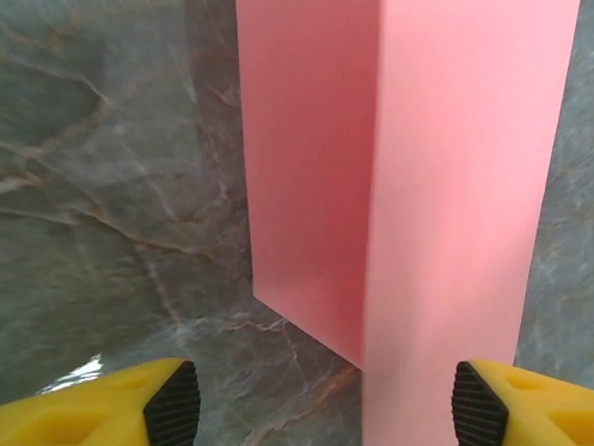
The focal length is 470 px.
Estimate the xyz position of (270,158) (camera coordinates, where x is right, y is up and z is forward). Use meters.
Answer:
(-0.006, 0.014, 0.100)

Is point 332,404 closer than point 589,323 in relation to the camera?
Yes

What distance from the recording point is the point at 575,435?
0.229ft

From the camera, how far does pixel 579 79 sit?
0.535 feet

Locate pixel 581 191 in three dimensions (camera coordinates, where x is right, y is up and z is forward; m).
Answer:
(0.114, 0.012, 0.181)

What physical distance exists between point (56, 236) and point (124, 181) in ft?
0.055

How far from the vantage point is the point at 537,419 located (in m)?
0.066

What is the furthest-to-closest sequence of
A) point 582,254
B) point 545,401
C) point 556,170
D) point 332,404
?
1. point 582,254
2. point 556,170
3. point 332,404
4. point 545,401

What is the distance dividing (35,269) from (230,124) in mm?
49

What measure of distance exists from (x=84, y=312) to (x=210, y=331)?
2.9 cm

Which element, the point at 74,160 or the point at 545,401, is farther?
the point at 74,160

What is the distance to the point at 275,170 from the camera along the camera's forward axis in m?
0.100

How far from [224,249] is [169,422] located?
1.65 inches

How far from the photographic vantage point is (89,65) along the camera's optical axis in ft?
0.293

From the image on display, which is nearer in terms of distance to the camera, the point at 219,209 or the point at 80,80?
the point at 80,80

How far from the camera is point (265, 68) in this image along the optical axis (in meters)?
0.095

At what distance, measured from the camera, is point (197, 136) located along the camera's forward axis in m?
0.103

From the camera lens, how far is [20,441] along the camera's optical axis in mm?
66

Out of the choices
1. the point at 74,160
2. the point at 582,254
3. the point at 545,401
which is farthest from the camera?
the point at 582,254

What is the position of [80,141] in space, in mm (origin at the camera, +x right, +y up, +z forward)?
(-42, 16, 92)

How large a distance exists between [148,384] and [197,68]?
62 millimetres

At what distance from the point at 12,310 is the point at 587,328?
8.84 inches

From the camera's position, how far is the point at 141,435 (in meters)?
0.070
